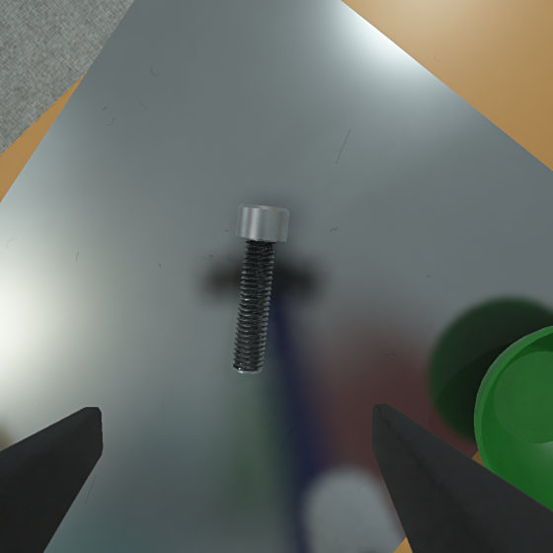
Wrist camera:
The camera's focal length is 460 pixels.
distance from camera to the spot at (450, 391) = 12.2 inches
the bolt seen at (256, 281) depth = 11.0 inches
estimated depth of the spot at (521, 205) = 11.7 inches
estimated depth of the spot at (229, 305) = 11.9 inches
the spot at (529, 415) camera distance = 12.2 inches
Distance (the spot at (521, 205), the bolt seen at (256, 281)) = 7.0 inches
